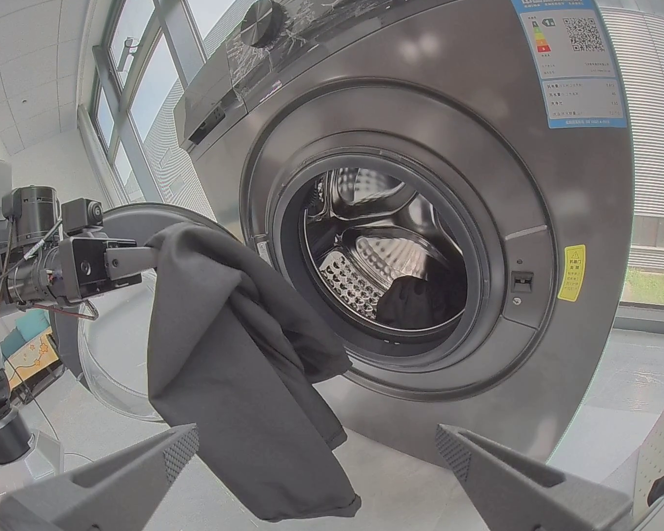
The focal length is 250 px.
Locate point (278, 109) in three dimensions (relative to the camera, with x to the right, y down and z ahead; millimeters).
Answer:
(-60, -191, 282)

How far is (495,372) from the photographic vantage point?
270mm

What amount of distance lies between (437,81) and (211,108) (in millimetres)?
311

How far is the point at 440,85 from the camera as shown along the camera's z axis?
0.184 metres

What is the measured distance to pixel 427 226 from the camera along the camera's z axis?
1.769ft

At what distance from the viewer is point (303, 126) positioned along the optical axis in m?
0.283

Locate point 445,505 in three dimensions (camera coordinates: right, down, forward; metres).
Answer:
(0.244, 0.469, 0.351)

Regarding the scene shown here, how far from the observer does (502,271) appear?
0.756ft

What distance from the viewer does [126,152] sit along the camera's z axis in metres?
2.009

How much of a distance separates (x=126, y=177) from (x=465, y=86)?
12.366 feet

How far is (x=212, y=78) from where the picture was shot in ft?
1.006

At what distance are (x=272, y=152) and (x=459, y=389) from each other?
16.49 inches

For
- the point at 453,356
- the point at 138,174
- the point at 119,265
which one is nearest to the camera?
the point at 119,265

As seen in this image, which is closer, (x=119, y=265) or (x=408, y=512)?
(x=119, y=265)

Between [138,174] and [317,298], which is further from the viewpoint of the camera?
[138,174]

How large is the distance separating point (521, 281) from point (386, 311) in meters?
0.287

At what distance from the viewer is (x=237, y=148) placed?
1.157 ft

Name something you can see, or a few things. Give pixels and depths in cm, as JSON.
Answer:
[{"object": "drum", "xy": [398, 256], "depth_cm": 60.4}]
